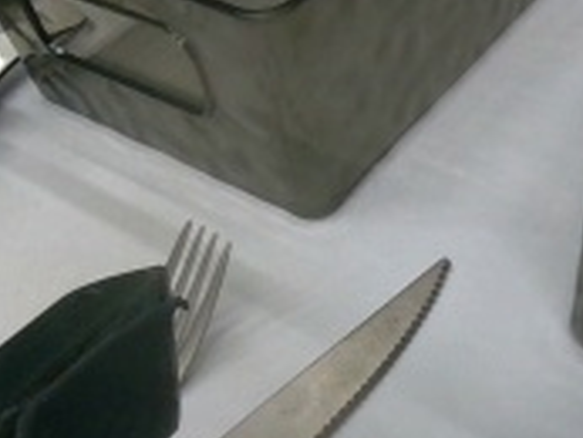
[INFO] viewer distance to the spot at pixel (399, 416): 7.3 inches
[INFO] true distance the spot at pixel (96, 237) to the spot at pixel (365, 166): 3.6 inches
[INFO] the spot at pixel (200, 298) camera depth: 8.4 inches
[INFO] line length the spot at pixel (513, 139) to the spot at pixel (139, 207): 5.1 inches
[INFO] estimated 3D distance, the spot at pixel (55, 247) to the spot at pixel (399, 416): 5.2 inches
